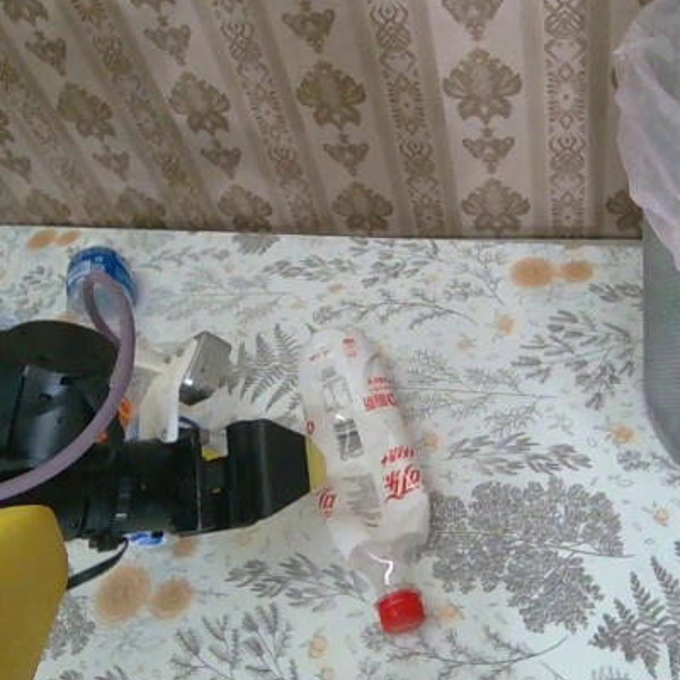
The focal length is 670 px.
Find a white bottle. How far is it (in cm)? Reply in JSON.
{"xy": [374, 504], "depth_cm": 48.2}
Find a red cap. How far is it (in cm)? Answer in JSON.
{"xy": [402, 612], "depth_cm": 42.0}
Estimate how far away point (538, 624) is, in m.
0.422
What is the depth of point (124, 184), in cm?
77.1
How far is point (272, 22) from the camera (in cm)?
57.9
